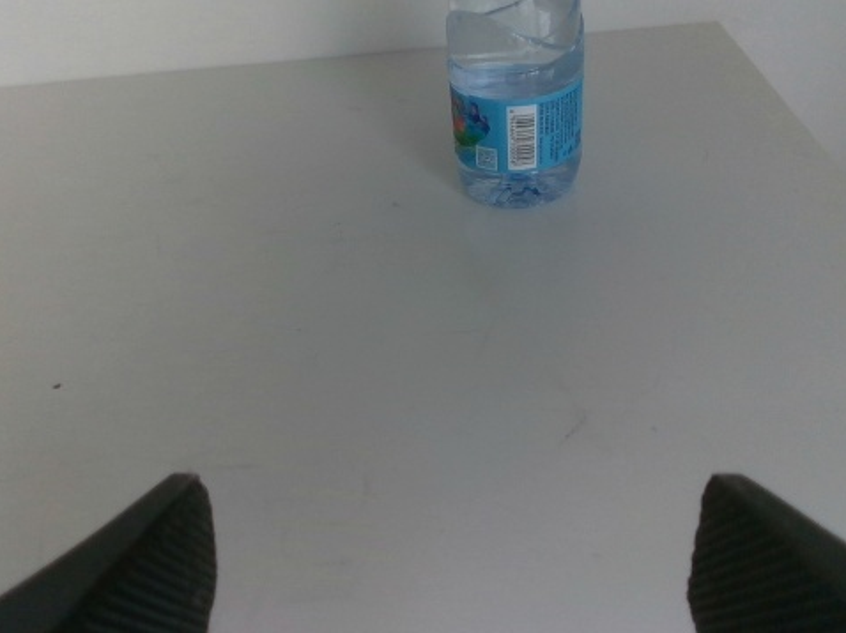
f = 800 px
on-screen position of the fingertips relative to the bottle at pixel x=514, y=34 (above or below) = below
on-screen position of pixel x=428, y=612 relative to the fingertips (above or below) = below
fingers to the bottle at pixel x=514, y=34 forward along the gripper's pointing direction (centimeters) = 28.1
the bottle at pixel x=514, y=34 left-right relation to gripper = right
